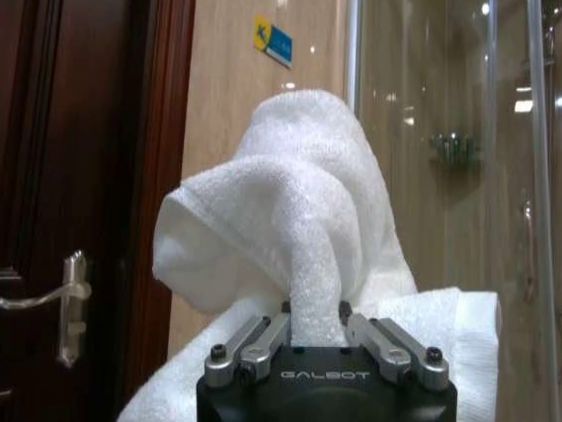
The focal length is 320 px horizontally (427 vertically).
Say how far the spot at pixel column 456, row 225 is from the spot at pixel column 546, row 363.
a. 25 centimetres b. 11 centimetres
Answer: a
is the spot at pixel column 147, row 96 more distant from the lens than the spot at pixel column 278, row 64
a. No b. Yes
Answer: a
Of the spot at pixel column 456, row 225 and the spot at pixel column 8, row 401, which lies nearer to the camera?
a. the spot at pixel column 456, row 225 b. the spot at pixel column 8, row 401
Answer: b
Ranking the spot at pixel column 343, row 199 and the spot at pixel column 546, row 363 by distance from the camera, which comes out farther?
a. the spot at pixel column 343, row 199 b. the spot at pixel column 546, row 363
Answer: b
